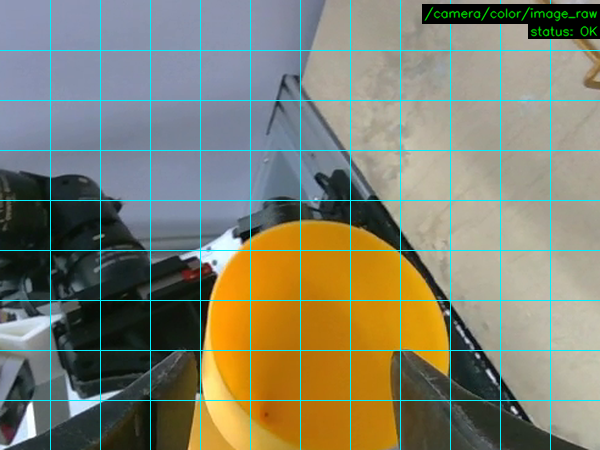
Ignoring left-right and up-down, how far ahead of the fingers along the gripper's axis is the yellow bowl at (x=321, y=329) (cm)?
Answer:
about 2.5 centimeters
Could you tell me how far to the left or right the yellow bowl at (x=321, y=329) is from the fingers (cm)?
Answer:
right: 0.9 centimeters
